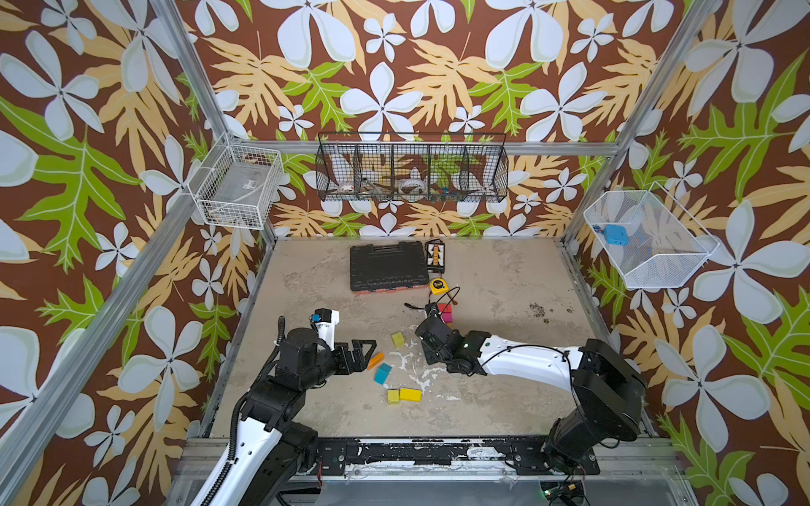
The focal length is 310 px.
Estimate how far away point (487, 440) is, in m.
0.78
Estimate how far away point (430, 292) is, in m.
1.05
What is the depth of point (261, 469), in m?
0.58
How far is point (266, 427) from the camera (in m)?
0.49
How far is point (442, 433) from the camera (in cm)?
80.1
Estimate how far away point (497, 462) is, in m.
0.76
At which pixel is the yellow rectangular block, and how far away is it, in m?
(413, 395), 0.844 m
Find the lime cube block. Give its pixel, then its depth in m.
(398, 338), 0.936 m
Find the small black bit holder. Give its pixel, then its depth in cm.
(435, 248), 116.8 cm
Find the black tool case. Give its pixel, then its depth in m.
(401, 267), 1.092 m
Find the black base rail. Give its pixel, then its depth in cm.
(520, 456), 75.6 cm
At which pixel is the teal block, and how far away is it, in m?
(383, 372), 0.871 m
